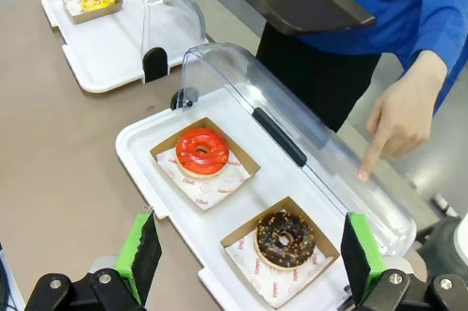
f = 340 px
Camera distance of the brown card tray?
The brown card tray is at a depth of 49.4 cm.

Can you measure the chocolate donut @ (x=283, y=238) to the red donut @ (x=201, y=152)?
The estimated distance from the red donut @ (x=201, y=152) to the chocolate donut @ (x=283, y=238) is 19.4 cm.

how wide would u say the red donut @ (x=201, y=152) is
The red donut @ (x=201, y=152) measures 9.0 cm across.

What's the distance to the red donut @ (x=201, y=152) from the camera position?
Relative to the camera, the red donut @ (x=201, y=152) sits at a depth of 56.7 cm.

